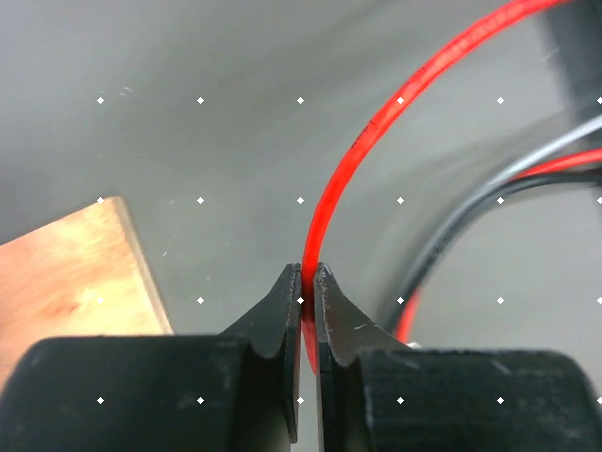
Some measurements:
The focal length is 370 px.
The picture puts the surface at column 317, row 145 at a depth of 9 in.
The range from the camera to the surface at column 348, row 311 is 4 in.
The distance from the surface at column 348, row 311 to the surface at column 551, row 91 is 7 in.
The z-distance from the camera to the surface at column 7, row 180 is 10 in.
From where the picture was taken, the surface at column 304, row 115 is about 9 in away.
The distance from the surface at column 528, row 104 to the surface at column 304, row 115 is 5 in.
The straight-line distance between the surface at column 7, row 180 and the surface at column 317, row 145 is 9 in.
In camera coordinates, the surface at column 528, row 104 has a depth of 8 in.
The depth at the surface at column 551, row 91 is 8 in.
